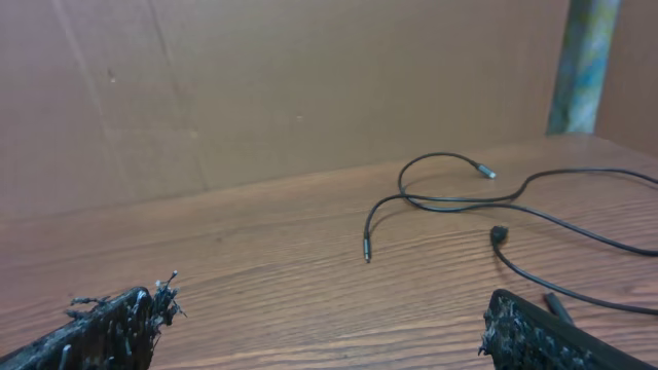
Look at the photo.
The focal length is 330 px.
camera-to-point at column 70, row 27 distance (centimetres) = 51
the point at column 35, row 294 depth value (centimetres) = 42
the point at column 409, row 232 depth value (centimetres) = 43
